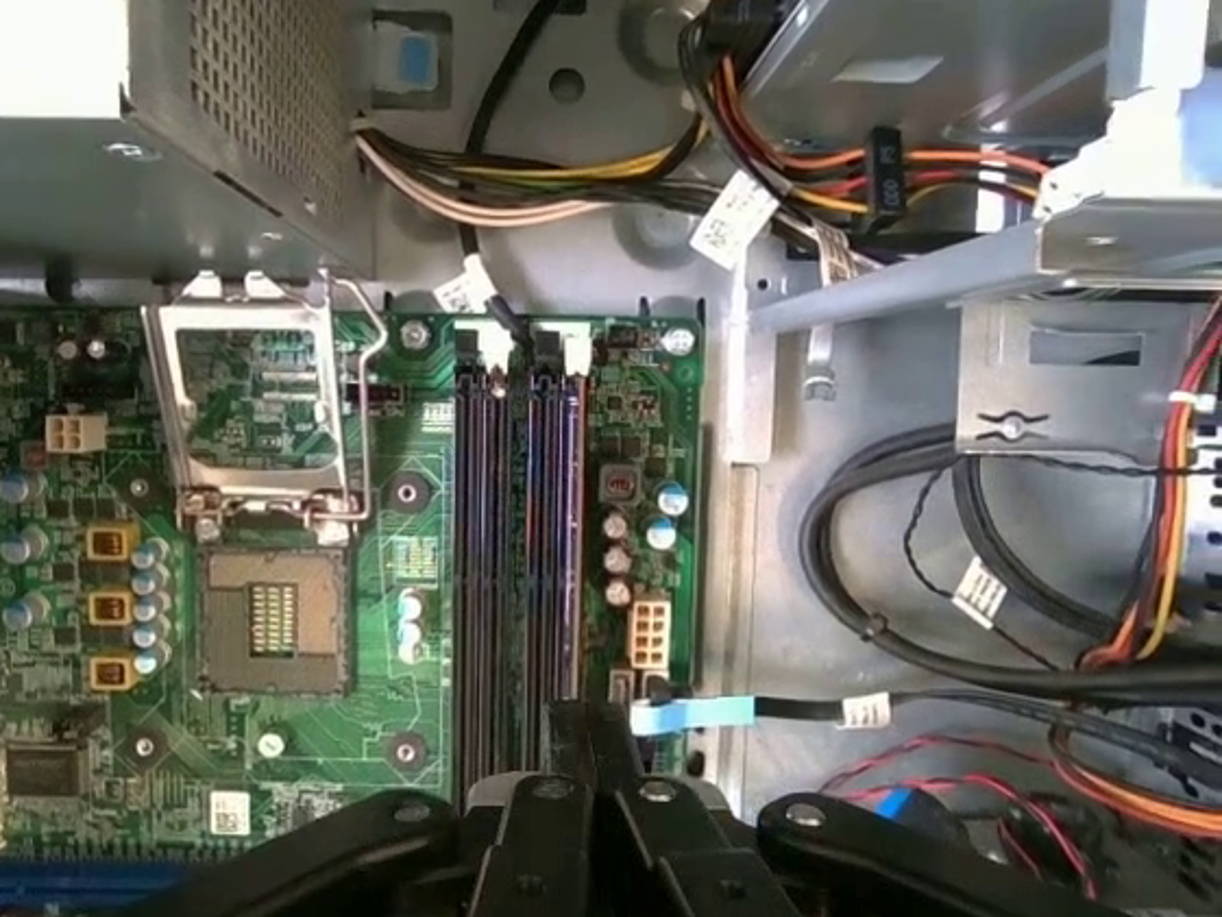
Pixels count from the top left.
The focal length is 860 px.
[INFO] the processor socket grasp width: 4.0 centimeters.
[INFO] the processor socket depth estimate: 24.2 centimeters.
